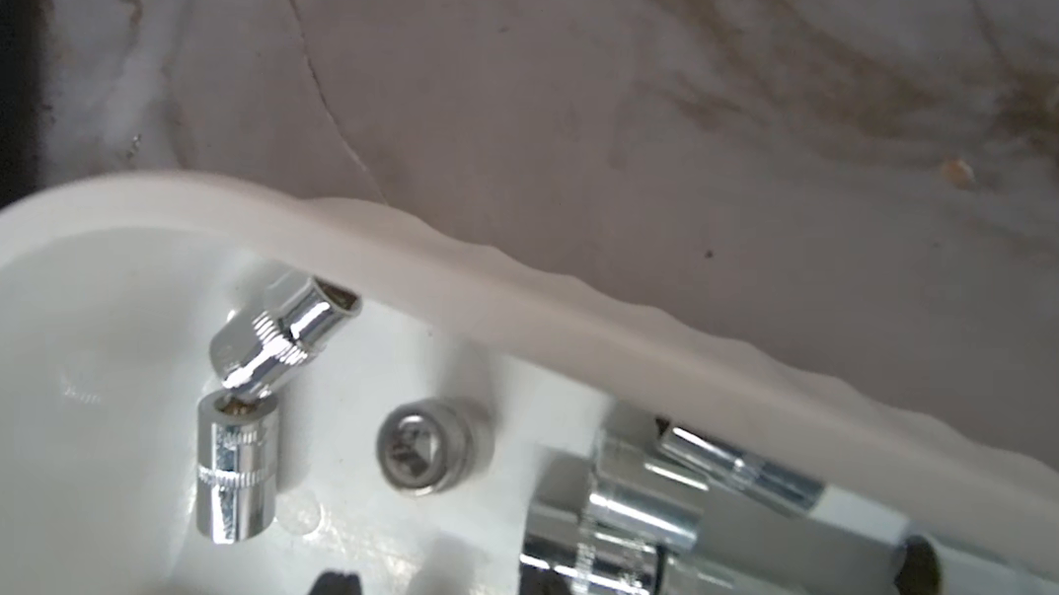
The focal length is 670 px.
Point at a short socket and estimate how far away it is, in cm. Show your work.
Pixel: (235, 494)
Edges: (198, 466), (277, 469)
Size in pixels = √((277 - 198)² + (469 - 466)²) = 79 px
True size ≈ 1.6 cm
Distance = focal length · true size / size in pixels = 670 · 1.6 / 79 = 13.6 cm
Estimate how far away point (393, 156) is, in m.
0.136
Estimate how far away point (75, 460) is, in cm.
12.3
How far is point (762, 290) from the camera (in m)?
0.123
